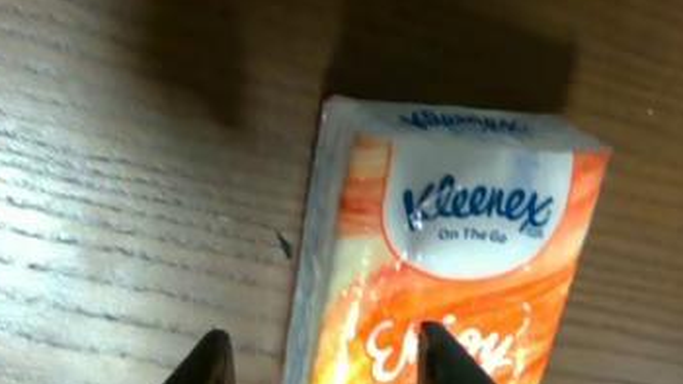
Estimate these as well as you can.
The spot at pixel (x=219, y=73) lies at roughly 11.7 cm from the camera.
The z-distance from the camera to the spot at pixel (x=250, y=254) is 13.5 cm.
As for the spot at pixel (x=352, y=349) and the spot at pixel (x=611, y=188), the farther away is the spot at pixel (x=611, y=188).
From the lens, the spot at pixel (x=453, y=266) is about 11.5 cm away.
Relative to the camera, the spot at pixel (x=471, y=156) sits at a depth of 10.8 cm.
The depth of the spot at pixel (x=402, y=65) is 12.6 cm.
